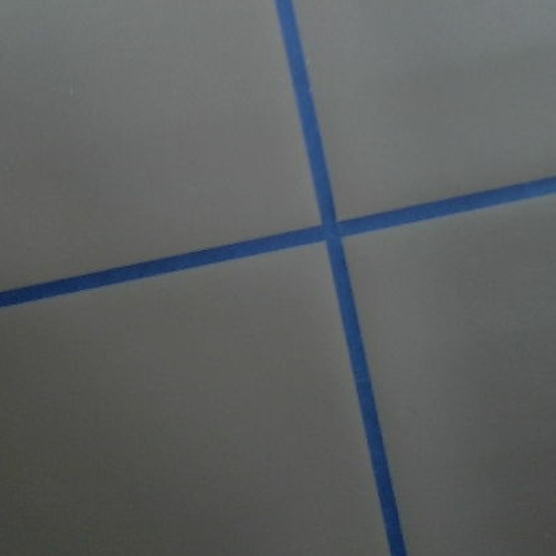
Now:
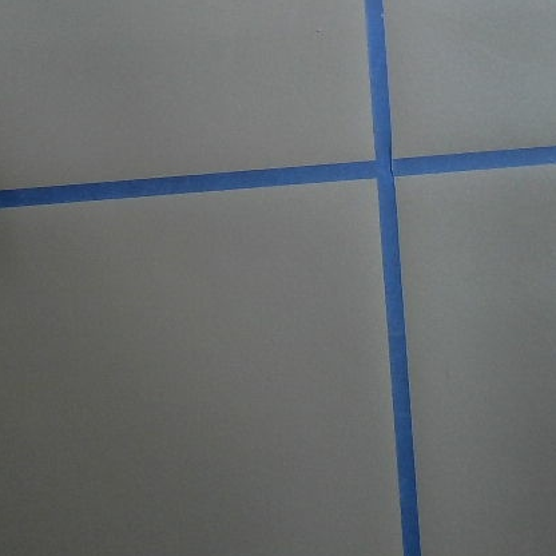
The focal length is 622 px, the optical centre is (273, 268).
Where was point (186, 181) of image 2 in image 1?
[150, 266]
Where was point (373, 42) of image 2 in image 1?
[305, 115]
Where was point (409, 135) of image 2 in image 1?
[350, 198]
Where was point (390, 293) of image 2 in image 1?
[352, 344]
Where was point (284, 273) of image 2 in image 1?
[251, 338]
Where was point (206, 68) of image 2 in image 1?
[154, 161]
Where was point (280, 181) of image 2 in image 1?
[236, 255]
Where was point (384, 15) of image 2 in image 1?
[312, 89]
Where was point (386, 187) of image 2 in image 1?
[335, 248]
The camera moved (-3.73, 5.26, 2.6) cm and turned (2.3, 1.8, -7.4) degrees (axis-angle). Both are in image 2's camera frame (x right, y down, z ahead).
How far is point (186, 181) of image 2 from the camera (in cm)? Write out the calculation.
In image 1: (150, 266)
Lens distortion: small
Without the rotation = (150, 266) rotated by (-2.3, -1.8, 7.4) degrees = (129, 274)
Parallax in y = 274 − 181 = 93 px
Pixels from centre = 274 − 268 = 6 px
Depth = (focal length × move down − pixels from centre × move ahead) ÷ parallax = (622 × 5.26 − 6 × 2.6) ÷ 93 = (3271.72 − 15.6) ÷ 93 = 3256.12 ÷ 93 = 35.0 cm
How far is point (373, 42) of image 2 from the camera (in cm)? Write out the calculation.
In image 1: (305, 115)
Lens distortion: small
Without the rotation = (305, 115) rotated by (-2.3, -1.8, 7.4) degrees = (303, 145)
Parallax in y = 145 − 42 = 103 px
Pixels from centre = 145 − 268 = -123 px
Depth = (focal length × move down − pixels from centre × move ahead) ÷ parallax = (622 × 5.26 − (-123) × 2.6) ÷ 103 = (3271.72 − (-319.8)) ÷ 103 = 3591.52 ÷ 103 = 34.9 cm
